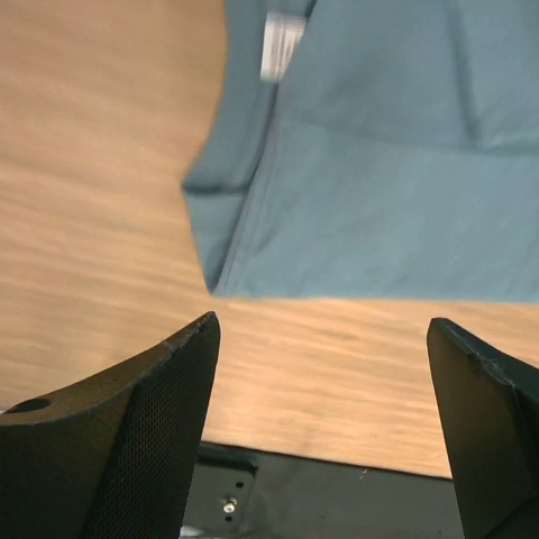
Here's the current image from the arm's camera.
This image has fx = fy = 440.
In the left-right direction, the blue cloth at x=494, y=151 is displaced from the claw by 9 centimeters to the right.
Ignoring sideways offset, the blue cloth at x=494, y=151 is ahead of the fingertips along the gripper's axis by 12 centimeters.
